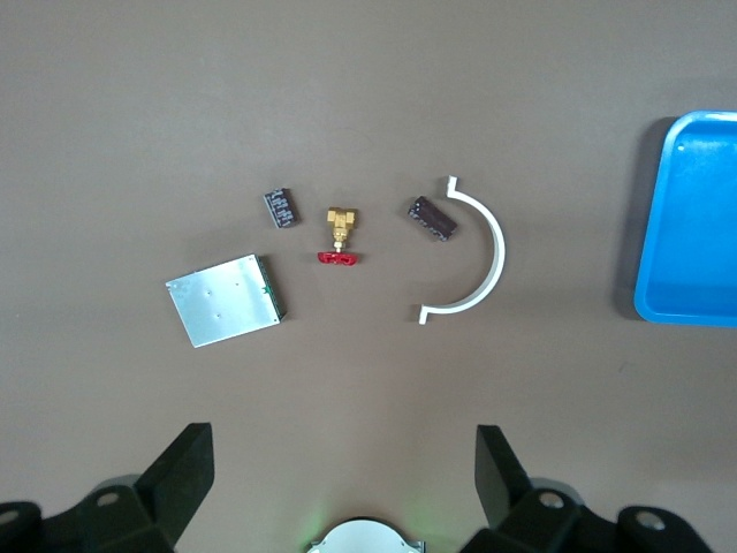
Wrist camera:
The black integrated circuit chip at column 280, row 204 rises 2.7 cm from the table.
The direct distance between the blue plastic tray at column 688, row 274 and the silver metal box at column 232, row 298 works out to 61.2 cm.
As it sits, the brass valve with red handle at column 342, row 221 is 3.9 cm tall.
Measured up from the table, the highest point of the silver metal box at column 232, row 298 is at 3.8 cm.
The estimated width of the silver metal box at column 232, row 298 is 13.3 cm.
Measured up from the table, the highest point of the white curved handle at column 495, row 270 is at 2.6 cm.
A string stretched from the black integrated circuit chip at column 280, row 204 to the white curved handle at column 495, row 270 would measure 29.2 cm.
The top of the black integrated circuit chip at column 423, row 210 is 2.5 cm above the table.
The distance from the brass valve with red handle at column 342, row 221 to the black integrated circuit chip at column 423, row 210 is 10.4 cm.
